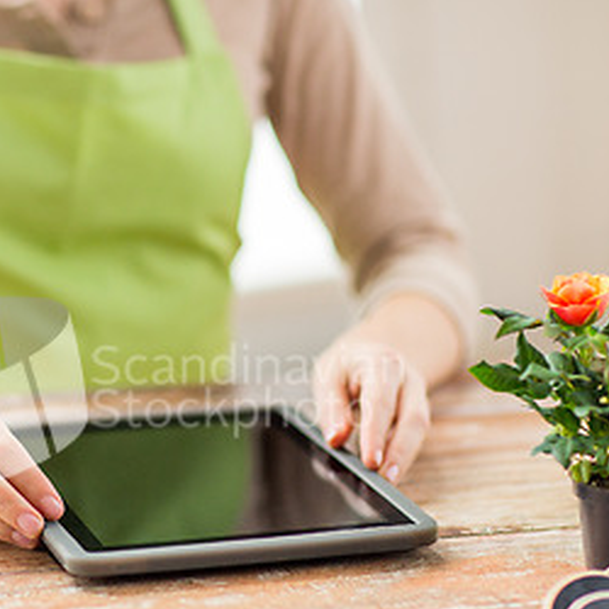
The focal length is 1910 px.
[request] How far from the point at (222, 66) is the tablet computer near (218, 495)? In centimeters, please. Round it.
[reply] Approx. 51 centimeters
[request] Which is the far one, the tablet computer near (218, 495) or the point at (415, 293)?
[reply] The point at (415, 293)
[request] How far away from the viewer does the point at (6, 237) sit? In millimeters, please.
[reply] Approx. 1440 millimeters
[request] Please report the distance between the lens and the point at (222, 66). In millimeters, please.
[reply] Approx. 1478 millimeters
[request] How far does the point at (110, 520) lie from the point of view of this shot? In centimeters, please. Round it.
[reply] Approx. 103 centimeters
